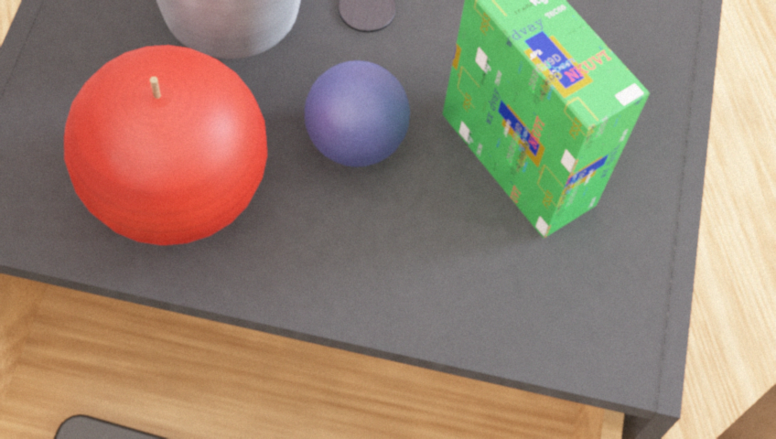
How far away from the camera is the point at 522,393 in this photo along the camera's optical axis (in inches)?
21.83

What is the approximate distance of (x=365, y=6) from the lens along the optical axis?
52.6 centimetres

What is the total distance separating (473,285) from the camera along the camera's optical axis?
0.47 meters

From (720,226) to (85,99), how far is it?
1.449 feet

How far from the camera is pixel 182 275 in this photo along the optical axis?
0.46 metres

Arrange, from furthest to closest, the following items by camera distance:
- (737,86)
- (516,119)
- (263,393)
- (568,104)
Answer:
1. (737,86)
2. (263,393)
3. (516,119)
4. (568,104)

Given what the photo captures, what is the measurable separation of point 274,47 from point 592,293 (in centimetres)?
17.3

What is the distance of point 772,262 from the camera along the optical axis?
0.72 m

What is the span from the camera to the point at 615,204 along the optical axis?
1.609ft

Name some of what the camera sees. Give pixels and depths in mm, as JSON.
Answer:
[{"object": "ball", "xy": [357, 113], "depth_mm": 456}]

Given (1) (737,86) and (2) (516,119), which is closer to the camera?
(2) (516,119)

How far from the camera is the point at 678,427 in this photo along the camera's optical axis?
2.203ft

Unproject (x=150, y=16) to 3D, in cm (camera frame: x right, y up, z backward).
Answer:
(-10.4, 8.9, -51.9)

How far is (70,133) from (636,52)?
25.0 centimetres

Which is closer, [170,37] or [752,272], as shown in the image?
[170,37]

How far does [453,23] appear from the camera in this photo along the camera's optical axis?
1.730ft

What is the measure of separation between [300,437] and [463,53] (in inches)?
7.68

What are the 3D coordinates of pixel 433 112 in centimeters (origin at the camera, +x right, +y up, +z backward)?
(1.9, 4.6, -50.5)
